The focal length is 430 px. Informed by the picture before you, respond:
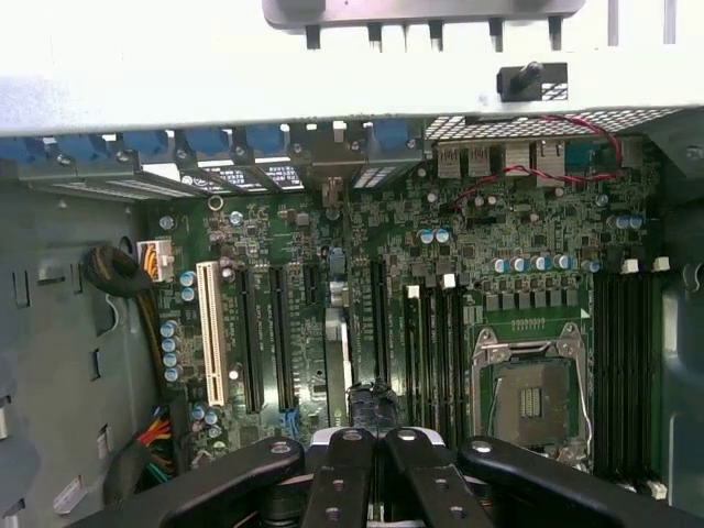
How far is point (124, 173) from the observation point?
15.3 centimetres

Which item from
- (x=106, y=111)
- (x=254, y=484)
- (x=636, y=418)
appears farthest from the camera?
(x=636, y=418)

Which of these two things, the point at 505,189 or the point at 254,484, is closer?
the point at 254,484

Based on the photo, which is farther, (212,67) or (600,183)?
(600,183)

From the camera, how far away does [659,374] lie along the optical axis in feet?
0.931

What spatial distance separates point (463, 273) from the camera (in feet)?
0.840

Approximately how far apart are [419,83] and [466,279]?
0.159 m

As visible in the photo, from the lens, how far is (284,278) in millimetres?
265

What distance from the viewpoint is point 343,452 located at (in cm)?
9.9

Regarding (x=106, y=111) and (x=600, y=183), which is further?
(x=600, y=183)

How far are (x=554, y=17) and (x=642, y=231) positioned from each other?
0.497 feet

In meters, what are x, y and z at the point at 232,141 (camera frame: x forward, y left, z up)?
(0.151, 0.041, 0.044)

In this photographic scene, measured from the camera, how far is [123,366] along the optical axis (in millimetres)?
233

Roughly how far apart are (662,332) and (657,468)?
9.2cm

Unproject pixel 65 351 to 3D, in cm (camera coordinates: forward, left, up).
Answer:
(18.5, 12.3, -3.6)

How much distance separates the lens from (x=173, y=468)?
0.248m

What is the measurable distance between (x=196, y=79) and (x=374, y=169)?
0.273 ft

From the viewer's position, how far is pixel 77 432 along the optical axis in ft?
0.622

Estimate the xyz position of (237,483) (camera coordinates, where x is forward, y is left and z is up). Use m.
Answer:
(0.086, 0.023, -0.043)

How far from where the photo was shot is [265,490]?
0.093m

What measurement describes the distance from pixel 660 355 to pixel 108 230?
346 mm

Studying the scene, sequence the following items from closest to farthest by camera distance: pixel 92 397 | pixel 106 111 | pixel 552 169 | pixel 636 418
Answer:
pixel 106 111
pixel 92 397
pixel 552 169
pixel 636 418

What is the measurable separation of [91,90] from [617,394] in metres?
0.325
